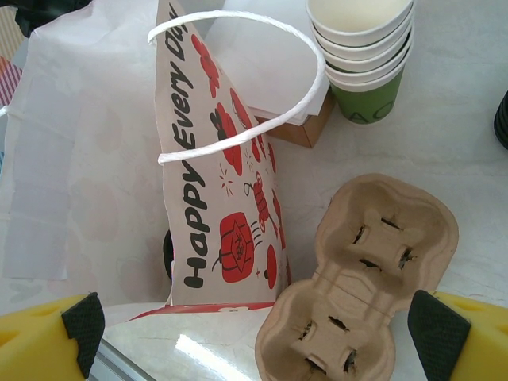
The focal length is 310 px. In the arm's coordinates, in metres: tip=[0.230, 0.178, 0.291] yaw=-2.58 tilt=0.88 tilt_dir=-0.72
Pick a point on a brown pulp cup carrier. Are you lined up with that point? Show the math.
Brown pulp cup carrier: pixel (361, 278)
Where the gripper would land if it went straight down: (330, 311)
Error right in the picture ≈ 0.030 m
Error up in the picture ≈ 0.026 m
Picture right, in the arm's axes = (cos(yaw), sin(yaw)) = (cos(-2.58), sin(-2.58)) = (-0.846, -0.533)
Picture up, in the arm's axes = (-sin(yaw), cos(yaw)) = (0.533, -0.846)
Move = error right × picture right + error up × picture up = 0.030 × (-0.846, -0.533) + 0.026 × (0.533, -0.846) = (-0.012, -0.038) m
New position = tip + move = (0.230, 0.178) + (-0.012, -0.038) = (0.218, 0.140) m
Distance to move = √((-0.012)² + (-0.038)²) = 0.040 m
Lined up (within 0.02 m)? 0.040 ≥ 0.02, so no
